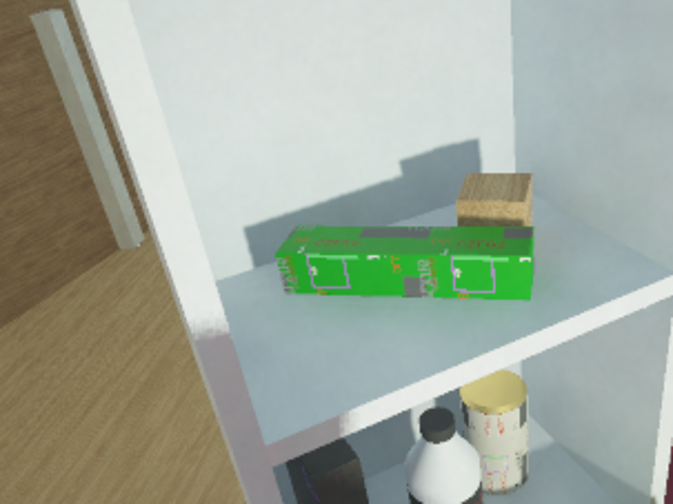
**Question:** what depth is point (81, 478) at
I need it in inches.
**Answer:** 74.4 inches

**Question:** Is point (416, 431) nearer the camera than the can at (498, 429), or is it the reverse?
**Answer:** the can at (498, 429)

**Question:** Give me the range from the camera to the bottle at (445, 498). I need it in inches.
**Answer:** 21.4 inches

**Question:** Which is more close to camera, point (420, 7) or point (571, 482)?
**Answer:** point (420, 7)

